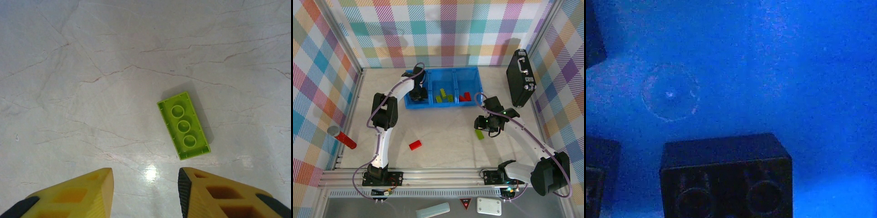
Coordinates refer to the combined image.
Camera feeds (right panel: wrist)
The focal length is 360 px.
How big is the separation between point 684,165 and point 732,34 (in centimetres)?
3.7

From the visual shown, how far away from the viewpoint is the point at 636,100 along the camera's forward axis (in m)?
0.10

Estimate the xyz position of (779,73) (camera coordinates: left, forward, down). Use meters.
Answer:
(-0.014, 0.101, -0.010)

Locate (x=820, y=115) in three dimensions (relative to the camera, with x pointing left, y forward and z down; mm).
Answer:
(-26, 105, 2)

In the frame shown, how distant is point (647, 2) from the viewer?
9.2 centimetres

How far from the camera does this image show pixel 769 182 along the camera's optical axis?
0.277ft

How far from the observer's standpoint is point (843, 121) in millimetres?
106

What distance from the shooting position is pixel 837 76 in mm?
103

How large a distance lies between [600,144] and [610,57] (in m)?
0.02

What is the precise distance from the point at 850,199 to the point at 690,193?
0.06 metres

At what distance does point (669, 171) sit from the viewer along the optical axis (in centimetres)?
8.4

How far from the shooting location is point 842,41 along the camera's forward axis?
0.10 meters

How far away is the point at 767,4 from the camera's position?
0.316ft

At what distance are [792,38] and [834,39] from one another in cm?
1.2

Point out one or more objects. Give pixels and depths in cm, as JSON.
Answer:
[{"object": "black brick", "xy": [726, 193], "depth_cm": 8.7}]
